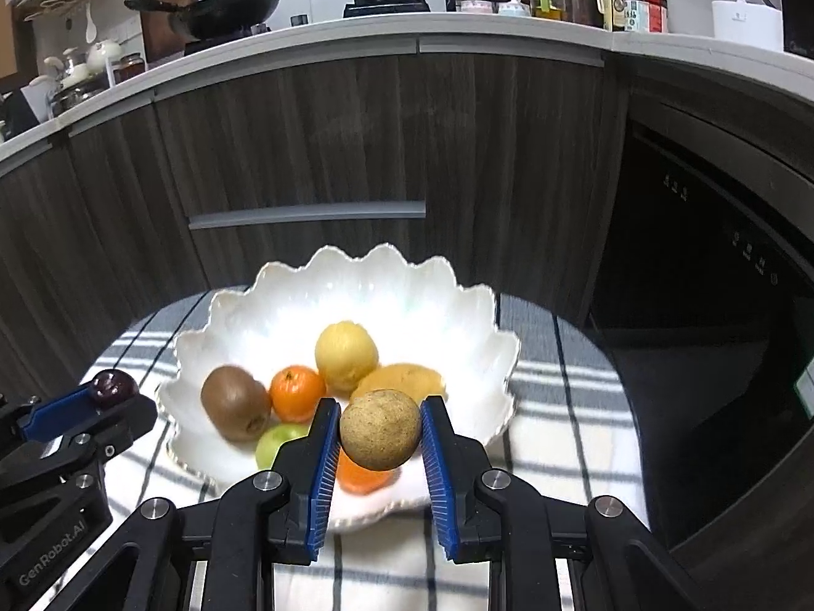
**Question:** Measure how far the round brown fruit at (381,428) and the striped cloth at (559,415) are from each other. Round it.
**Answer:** 25 centimeters

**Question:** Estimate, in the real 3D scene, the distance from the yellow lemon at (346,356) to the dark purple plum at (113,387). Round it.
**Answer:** 18 centimeters

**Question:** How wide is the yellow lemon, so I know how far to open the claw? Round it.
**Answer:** 5 centimeters

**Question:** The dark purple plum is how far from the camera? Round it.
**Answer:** 14 centimeters

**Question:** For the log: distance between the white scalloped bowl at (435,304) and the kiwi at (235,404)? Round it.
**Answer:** 20 centimeters

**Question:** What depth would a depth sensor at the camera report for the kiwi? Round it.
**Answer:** 26 centimeters

